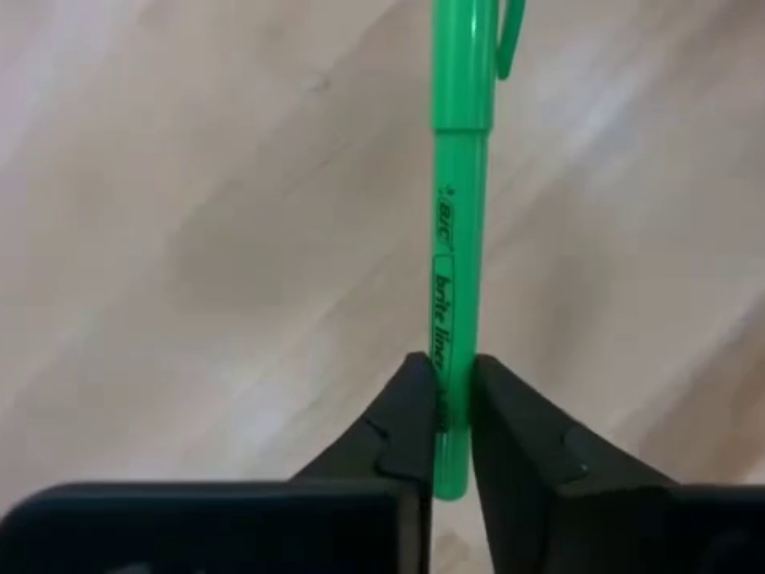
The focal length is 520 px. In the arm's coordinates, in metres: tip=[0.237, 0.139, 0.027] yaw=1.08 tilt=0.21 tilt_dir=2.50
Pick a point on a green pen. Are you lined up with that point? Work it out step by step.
Green pen: at (470, 56)
Where the gripper would land: (443, 337)
Gap right in the picture: about -0.001 m
Gap up in the picture: about 0.061 m
Picture right, in the arm's axes = (cos(yaw), sin(yaw)) = (cos(1.08), sin(1.08)) = (0.471, 0.882)
Picture up, in the arm's axes = (-sin(yaw), cos(yaw)) = (-0.882, 0.471)
Move = gap right * picture right + gap up * picture up = -0.001 * (0.471, 0.882) + 0.061 * (-0.882, 0.471) = (-0.054, 0.028) m
New position = tip + move = (0.237, 0.139) + (-0.054, 0.028) = (0.183, 0.167) m
Distance to move = sqrt((-0.054)^2 + 0.028^2) = 0.061 m
Lined up (within 0.02 m)? 0.061 >= 0.02, so no
